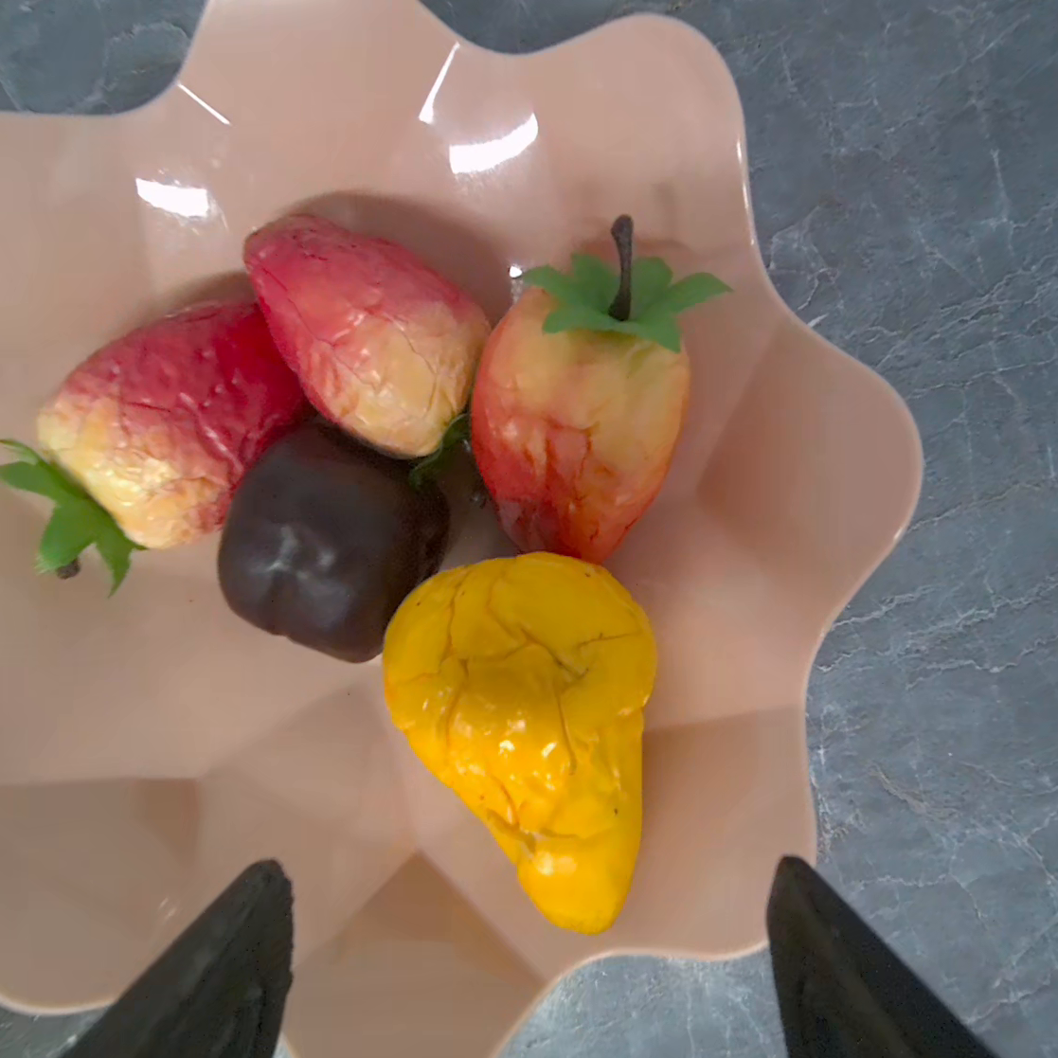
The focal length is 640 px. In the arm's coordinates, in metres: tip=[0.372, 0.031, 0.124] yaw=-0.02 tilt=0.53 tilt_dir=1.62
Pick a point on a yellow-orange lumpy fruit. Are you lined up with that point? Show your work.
Yellow-orange lumpy fruit: at (519, 717)
Where the gripper would land: (540, 813)
Gap right in the picture ≈ -0.004 m
Gap up in the picture ≈ 0.020 m
Picture right, in the arm's axes = (cos(yaw), sin(yaw)) = (cos(-0.02), sin(-0.02)) = (1.000, -0.020)
Picture up, in the arm's axes = (-sin(yaw), cos(yaw)) = (0.020, 1.000)
Move = gap right × picture right + gap up × picture up = -0.004 × (1.000, -0.020) + 0.020 × (0.020, 1.000) = (-0.004, 0.020) m
Goal = tip + move = (0.372, 0.031) + (-0.004, 0.020) = (0.368, 0.051) m
Length of the move = √((-0.004)² + 0.020²) = 0.02040 m
Lined up (within 0.02 m)? 0.02040 ≥ 0.02, so no
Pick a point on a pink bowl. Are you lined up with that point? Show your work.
Pink bowl: at (78, 738)
Where the gripper would land: (540, 813)
Gap right in the picture ≈ -0.130 m
Gap up in the picture ≈ 0.005 m
Picture right, in the arm's axes = (cos(yaw), sin(yaw)) = (cos(-0.02), sin(-0.02)) = (1.000, -0.020)
Picture up, in the arm's axes = (-sin(yaw), cos(yaw)) = (0.020, 1.000)
Move = gap right × picture right + gap up × picture up = -0.130 × (1.000, -0.020) + 0.005 × (0.020, 1.000) = (-0.130, 0.008) m
Goal = tip + move = (0.372, 0.031) + (-0.130, 0.008) = (0.242, 0.039) m
Length of the move = √((-0.130)² + 0.008²) = 0.130 m
Lined up (within 0.02 m)? 0.130 ≥ 0.02, so no
